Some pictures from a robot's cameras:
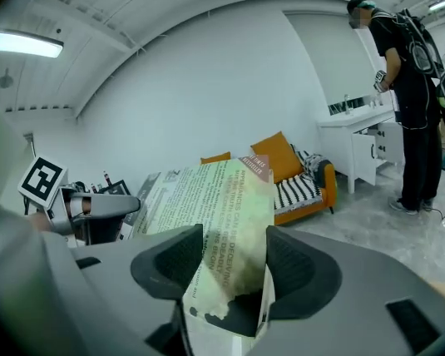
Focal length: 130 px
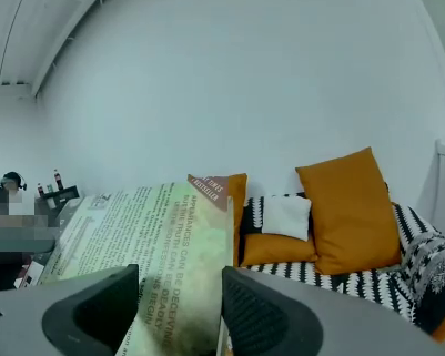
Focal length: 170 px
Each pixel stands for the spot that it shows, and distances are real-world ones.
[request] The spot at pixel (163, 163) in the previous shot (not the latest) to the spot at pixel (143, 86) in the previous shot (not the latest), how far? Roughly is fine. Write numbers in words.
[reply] one hundred sixteen centimetres
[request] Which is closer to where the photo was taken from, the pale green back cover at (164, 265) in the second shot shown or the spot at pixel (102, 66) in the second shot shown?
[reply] the pale green back cover at (164, 265) in the second shot shown
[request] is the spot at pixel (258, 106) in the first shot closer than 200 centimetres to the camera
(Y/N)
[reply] Y
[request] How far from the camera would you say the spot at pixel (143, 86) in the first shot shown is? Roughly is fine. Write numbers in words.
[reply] one hundred thirty-six centimetres
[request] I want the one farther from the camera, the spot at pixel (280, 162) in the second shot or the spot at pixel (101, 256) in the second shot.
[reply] the spot at pixel (280, 162) in the second shot
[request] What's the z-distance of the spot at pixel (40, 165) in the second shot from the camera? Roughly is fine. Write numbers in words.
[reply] one hundred forty-seven centimetres
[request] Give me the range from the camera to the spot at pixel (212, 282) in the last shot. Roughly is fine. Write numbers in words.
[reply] eleven centimetres
